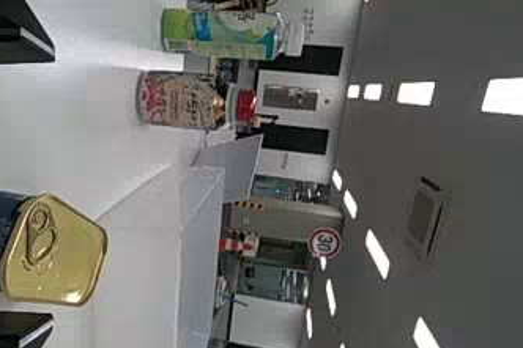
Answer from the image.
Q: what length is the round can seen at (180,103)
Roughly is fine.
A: 99 millimeters
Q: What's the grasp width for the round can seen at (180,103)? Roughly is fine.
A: 61 millimeters
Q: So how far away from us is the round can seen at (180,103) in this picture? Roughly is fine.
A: 385 millimeters
